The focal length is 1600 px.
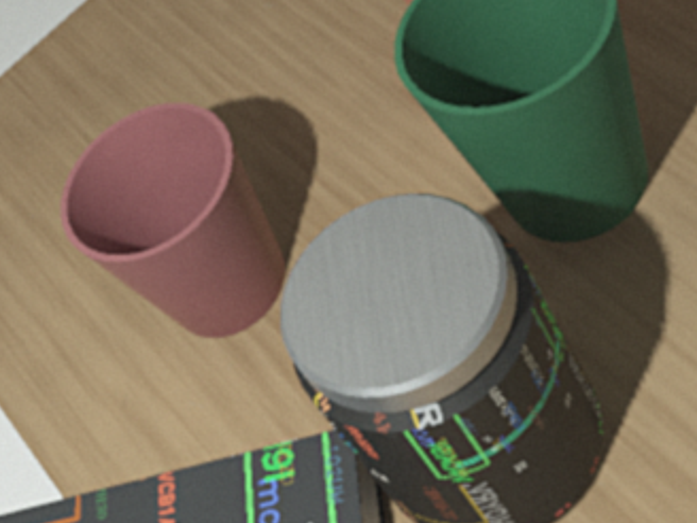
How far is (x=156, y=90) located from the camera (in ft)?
2.651

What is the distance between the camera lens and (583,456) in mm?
591

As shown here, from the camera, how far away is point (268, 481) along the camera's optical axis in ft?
2.037

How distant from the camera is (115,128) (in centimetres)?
68.1

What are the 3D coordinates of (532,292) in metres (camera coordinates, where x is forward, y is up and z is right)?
(0.543, -0.010, 0.060)

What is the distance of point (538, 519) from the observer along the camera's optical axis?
0.592m

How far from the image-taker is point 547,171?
0.616m

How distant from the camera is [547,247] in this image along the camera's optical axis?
0.669m

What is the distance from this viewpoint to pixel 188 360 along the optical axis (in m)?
0.705
